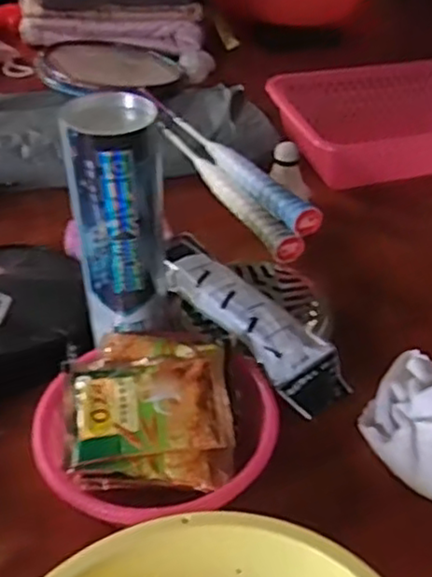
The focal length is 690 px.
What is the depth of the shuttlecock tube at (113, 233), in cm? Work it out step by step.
Edge pixels: (105, 92), (134, 331)
True size ≈ 18.4 cm
Size in the image = √((134 − 105)² + (331 − 92)²) = 241 px
Distance from the camera = focal length × true size / size in the image = 690 × 18.4 / 241 = 52.7 cm
